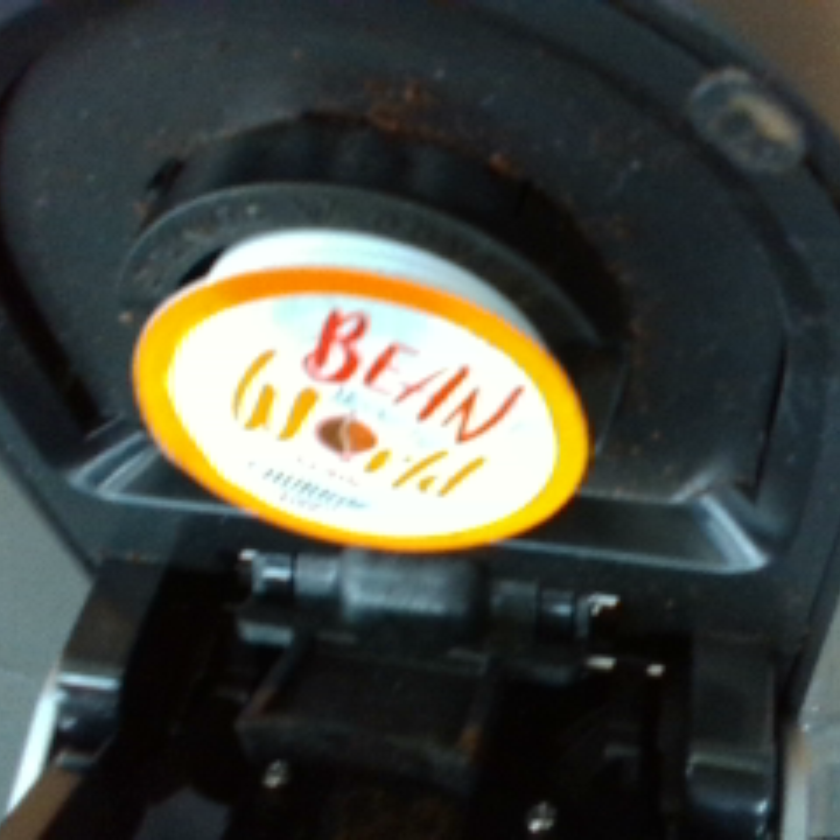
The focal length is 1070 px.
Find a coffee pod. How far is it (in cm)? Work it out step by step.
Pixel: (358, 397)
Edge pixels: (144, 329), (577, 480)
Apparent span = √((577 − 144)² + (480 − 329)²) = 459 px
Actual span ≈ 5.0 cm
Depth = focal length × actual span / apparent span = 1070 × 5.0 / 459 = 11.7 cm
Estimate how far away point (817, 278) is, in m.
0.10
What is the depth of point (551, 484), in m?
0.12
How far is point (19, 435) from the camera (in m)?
0.15
